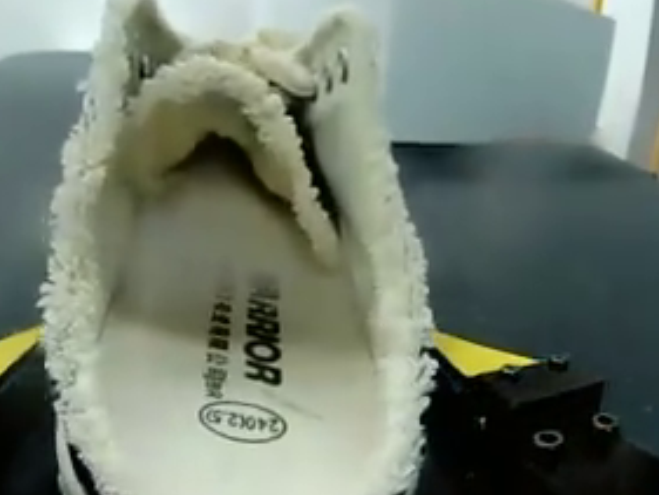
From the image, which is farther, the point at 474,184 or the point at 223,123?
the point at 474,184

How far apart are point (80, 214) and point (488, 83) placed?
0.374 meters

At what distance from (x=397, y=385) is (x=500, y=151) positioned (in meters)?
0.360

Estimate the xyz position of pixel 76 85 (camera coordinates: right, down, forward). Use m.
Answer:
(-0.243, -0.153, 0.416)

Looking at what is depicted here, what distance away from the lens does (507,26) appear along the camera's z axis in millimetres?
368

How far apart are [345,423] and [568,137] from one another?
0.471 metres

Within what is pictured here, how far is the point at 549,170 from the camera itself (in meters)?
0.379

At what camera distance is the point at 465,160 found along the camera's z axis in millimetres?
367

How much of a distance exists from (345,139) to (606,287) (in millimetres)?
176

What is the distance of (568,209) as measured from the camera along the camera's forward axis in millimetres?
307

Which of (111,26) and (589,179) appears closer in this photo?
(111,26)

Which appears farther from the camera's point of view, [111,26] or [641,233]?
[641,233]

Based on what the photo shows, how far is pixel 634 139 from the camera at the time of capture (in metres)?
1.877

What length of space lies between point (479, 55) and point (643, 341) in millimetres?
271

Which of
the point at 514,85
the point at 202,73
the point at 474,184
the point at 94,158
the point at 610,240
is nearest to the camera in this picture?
the point at 94,158

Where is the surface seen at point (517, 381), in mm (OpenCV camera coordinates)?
(35, 25, 84)

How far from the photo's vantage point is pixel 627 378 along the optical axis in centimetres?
16.3

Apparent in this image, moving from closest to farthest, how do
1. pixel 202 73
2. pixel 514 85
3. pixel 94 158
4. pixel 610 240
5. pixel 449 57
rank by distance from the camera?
pixel 94 158 < pixel 202 73 < pixel 610 240 < pixel 449 57 < pixel 514 85

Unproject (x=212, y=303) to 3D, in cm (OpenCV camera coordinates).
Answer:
(-2.8, 1.4, 11.9)

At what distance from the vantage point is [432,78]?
36.5 cm

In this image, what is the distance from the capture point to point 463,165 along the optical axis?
358 millimetres

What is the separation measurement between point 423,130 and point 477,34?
9.1 cm

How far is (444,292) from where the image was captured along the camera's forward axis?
204 millimetres
